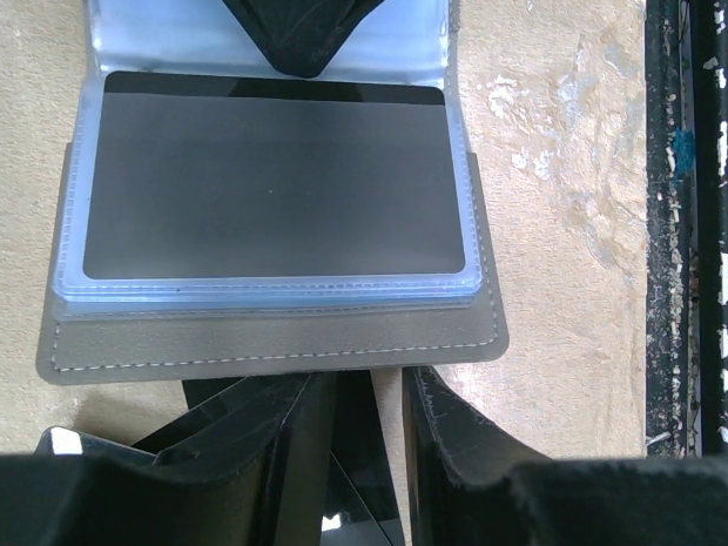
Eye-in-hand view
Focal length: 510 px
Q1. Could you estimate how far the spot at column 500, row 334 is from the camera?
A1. 12.3 centimetres.

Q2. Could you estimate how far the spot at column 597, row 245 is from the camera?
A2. 16.5 centimetres.

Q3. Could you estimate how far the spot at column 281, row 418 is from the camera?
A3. 9.0 centimetres.

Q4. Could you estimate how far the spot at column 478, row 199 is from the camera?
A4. 13.3 centimetres.

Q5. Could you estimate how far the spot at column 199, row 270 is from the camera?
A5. 11.5 centimetres.

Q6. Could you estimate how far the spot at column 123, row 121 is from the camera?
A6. 12.2 centimetres.

